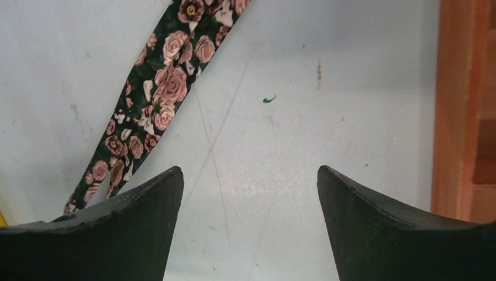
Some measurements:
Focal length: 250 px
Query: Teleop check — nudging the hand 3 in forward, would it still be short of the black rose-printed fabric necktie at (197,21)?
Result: yes
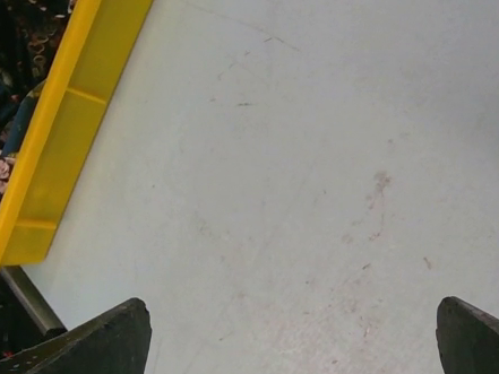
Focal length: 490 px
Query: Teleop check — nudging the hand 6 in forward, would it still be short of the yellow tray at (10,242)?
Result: yes
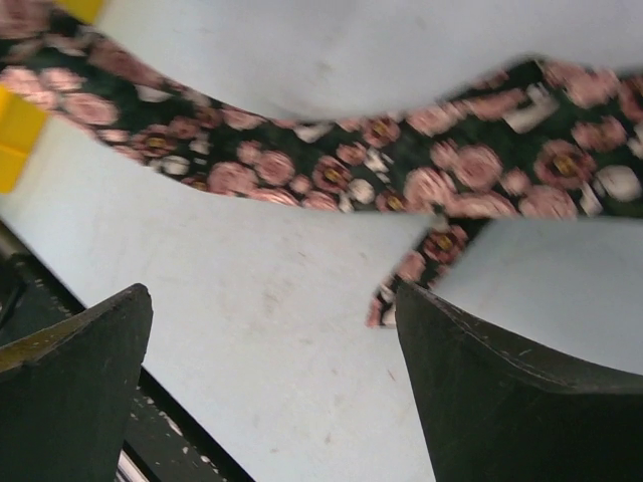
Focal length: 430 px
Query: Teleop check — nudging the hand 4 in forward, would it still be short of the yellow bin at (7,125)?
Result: yes
